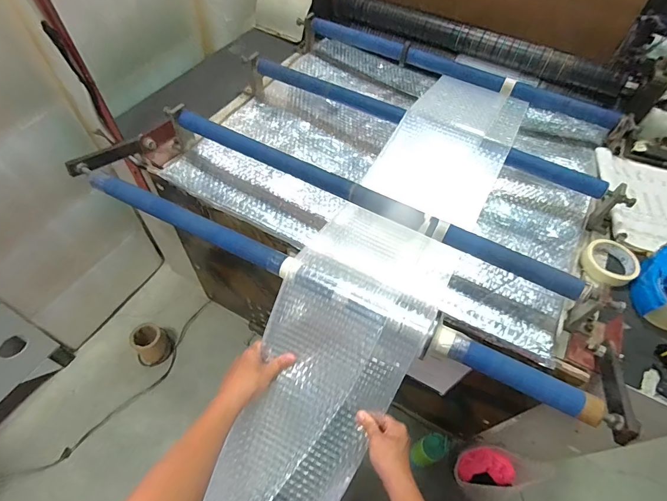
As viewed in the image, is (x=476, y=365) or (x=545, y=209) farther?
(x=545, y=209)

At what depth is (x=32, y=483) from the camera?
1.083 m

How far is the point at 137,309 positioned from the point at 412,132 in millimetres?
1210

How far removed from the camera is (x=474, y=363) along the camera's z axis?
1.629 feet

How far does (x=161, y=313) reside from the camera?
55.17 inches

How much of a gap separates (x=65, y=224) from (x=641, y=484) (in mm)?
2019

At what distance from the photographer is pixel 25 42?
932 millimetres

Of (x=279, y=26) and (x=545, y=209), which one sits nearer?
(x=545, y=209)

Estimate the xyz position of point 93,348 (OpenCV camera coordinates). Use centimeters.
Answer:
(-86.6, 35.4, 132.7)

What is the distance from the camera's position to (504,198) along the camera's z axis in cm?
80.8

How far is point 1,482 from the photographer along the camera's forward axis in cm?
106.5

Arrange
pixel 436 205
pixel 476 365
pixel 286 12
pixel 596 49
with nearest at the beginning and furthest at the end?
pixel 476 365
pixel 436 205
pixel 596 49
pixel 286 12

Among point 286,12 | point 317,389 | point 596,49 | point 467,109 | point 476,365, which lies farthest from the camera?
point 286,12

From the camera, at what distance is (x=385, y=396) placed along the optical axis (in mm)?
546

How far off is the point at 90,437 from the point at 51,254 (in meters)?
0.595

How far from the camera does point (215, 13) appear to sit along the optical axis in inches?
46.05

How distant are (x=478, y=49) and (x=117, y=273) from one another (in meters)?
1.361

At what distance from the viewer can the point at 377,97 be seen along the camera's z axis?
41.37 inches

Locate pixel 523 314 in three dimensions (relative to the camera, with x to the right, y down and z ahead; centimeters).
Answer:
(32.8, 11.2, 63.6)

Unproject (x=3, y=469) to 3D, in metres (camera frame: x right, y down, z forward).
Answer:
(-0.982, 0.654, 1.079)

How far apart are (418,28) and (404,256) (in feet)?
2.450

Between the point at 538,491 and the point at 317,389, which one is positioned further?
the point at 538,491

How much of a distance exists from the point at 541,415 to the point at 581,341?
28.2 cm
